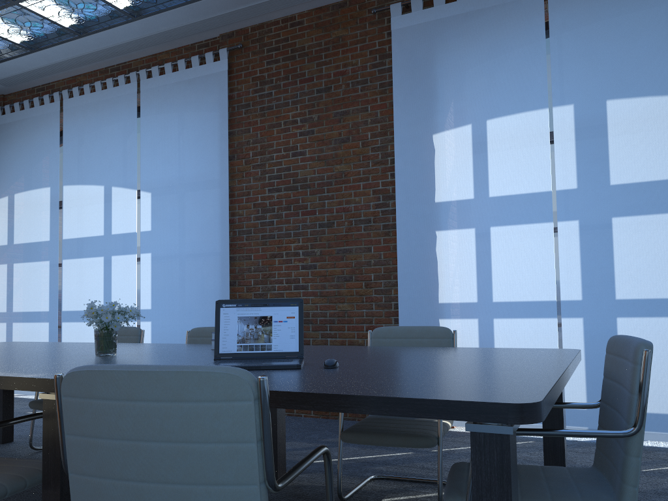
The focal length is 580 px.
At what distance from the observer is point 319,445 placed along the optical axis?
4.41m

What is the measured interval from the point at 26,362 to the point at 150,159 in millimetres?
4078

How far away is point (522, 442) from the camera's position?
437cm

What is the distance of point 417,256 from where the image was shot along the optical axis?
16.6 feet

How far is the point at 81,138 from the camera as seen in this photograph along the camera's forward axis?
6968 millimetres

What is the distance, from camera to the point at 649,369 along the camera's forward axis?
1.79 m

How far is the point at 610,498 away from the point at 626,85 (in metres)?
3.55

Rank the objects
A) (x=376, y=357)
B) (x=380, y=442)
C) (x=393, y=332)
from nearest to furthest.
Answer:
1. (x=376, y=357)
2. (x=380, y=442)
3. (x=393, y=332)

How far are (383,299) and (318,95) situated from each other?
2.10 metres

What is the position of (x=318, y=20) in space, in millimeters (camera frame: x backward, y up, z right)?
(-5681, 2487, -151)

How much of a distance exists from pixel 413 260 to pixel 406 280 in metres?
0.19

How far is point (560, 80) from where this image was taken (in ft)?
15.1

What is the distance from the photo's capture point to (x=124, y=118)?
21.9 ft

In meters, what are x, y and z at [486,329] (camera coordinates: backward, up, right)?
(-4.76, -0.46, 1.25)

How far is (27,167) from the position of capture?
7374mm

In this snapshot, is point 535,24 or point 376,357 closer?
point 376,357

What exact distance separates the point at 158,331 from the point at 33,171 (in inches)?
113

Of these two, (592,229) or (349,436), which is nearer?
(349,436)

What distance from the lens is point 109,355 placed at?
310 cm

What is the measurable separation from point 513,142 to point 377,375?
11.0ft

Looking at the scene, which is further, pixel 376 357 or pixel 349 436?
pixel 349 436

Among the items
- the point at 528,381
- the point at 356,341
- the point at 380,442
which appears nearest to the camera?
the point at 528,381

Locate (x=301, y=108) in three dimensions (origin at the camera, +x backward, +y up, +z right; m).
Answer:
(-5.72, 1.63, -0.32)
